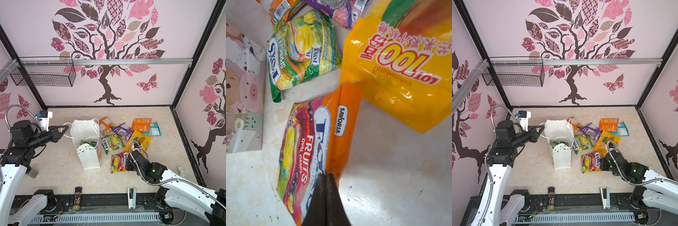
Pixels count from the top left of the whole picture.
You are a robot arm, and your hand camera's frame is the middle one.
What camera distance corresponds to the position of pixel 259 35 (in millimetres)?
287

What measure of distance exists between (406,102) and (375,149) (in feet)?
0.23

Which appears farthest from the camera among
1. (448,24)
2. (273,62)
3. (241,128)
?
(273,62)

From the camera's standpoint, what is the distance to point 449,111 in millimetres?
132

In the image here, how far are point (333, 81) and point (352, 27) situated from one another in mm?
78

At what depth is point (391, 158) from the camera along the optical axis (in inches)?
6.82

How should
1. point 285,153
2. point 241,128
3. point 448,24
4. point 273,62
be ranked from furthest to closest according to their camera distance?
point 273,62 → point 241,128 → point 285,153 → point 448,24

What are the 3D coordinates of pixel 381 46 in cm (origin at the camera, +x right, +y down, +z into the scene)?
(4.5, -6.7, 13.9)

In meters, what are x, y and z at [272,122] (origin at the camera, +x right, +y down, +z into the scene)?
(-0.131, 0.017, 0.236)

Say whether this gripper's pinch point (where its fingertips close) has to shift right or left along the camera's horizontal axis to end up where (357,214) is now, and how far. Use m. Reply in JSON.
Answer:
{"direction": "right", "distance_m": 0.035}

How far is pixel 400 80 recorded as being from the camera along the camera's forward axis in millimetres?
148

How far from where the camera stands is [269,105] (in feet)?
0.80

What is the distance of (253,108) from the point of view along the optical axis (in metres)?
0.21

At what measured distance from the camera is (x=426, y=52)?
128 mm

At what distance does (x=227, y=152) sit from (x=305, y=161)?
0.490 ft

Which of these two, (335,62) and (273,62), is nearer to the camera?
(335,62)

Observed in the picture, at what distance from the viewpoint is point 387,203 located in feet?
0.55

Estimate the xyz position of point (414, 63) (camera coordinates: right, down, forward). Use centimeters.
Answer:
(7.3, -4.6, 13.2)

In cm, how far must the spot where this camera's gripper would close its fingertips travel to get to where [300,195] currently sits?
3.7

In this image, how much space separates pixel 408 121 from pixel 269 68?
246 millimetres

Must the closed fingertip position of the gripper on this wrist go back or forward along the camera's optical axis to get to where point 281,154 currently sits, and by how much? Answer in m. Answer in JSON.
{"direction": "forward", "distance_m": 0.079}

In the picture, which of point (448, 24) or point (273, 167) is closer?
point (448, 24)

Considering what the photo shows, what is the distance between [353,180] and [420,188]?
0.08 metres

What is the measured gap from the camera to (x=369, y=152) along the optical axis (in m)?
0.18

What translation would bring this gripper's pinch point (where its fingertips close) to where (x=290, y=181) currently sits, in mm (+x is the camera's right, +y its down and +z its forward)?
(-43, 24, 43)

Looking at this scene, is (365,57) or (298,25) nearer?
(365,57)

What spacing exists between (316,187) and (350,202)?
12.5 centimetres
